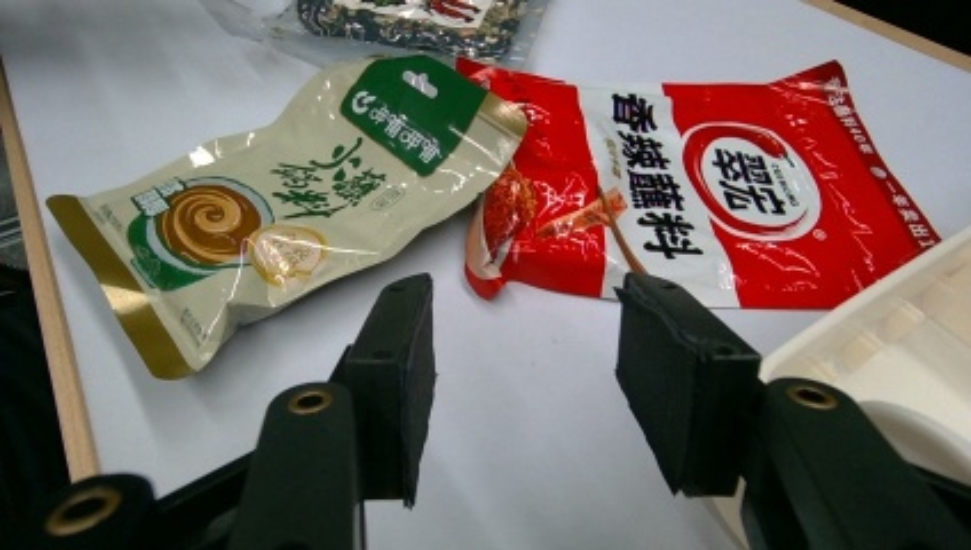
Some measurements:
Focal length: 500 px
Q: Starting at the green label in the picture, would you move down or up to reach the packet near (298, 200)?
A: down
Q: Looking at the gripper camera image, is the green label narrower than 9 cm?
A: yes
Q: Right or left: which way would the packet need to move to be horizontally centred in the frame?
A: right
